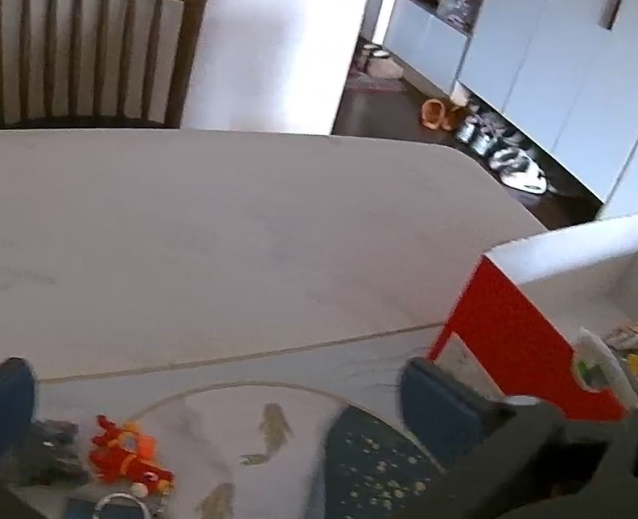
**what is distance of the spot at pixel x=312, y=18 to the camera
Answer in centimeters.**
132.6 cm

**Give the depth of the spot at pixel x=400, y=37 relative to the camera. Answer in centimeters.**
301.5 cm

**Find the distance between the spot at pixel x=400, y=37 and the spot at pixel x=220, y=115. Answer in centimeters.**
194.0 cm

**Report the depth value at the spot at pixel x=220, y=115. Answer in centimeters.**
139.1 cm

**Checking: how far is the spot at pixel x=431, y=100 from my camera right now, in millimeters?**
2706 mm

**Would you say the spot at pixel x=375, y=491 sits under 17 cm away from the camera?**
no

